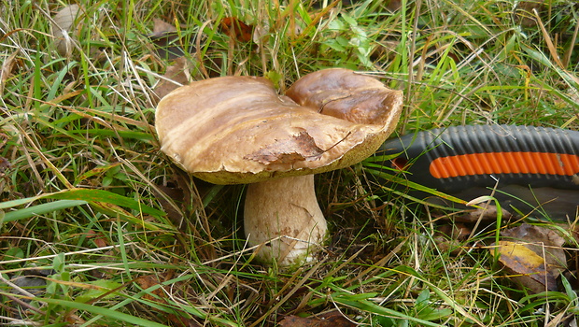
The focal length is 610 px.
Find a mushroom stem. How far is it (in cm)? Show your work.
Location: (284, 219)
Edges: (278, 178), (289, 264)
Span in pixels = √((289 - 278)² + (264 - 178)²) = 87 px
Real span ≈ 5.2 cm
Distance = focal length × real span / span in pixels = 610 × 5.2 / 87 = 36.5 cm
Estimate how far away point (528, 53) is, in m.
0.49
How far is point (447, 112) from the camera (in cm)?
44.0
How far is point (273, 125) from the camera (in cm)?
31.2
